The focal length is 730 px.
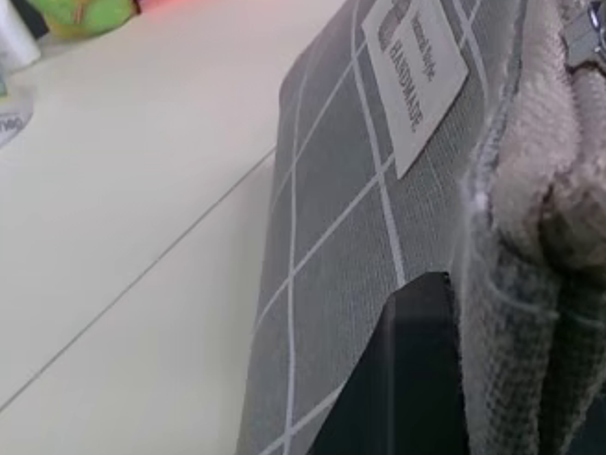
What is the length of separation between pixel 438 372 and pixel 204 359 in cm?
15.4

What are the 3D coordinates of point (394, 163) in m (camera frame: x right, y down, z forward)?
(0.018, -0.013, 0.146)

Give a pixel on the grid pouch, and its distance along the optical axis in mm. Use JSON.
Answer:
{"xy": [361, 211], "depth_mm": 153}

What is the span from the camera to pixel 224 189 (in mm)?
294

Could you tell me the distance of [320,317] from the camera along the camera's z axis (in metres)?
0.151

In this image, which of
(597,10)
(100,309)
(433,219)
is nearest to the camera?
(597,10)

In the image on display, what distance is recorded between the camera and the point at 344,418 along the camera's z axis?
0.216 ft

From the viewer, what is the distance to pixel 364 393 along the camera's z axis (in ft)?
0.218

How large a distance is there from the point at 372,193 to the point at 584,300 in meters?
0.097

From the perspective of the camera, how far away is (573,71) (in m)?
0.072

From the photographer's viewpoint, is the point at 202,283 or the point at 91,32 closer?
the point at 202,283

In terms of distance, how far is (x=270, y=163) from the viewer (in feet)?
0.974

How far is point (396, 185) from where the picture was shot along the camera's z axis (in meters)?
0.142

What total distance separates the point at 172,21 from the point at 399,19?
0.395 m

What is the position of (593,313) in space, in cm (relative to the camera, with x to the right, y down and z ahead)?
(2.3, 0.7, 5.6)

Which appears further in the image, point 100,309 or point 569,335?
point 100,309

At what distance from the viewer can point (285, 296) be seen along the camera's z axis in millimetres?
175

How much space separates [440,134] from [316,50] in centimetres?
10.6
